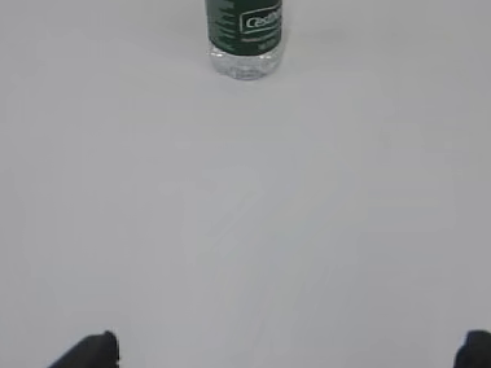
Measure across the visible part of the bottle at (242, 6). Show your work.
Actual span ≈ 5.6 cm
Edge pixels: (206, 6), (281, 6)
Span in the image = 281 − 206 = 75 px
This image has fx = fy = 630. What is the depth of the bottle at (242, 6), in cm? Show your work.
Depth = focal length × actual span / span in the image = 630 × 5.6 / 75 = 47.0 cm
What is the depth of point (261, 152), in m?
0.462
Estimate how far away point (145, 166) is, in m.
0.450
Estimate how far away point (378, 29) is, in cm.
55.4
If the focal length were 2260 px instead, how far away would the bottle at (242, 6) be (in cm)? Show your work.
Depth = focal length × actual span / span in the image = 2260 × 5.6 / 75 = 168.7 cm
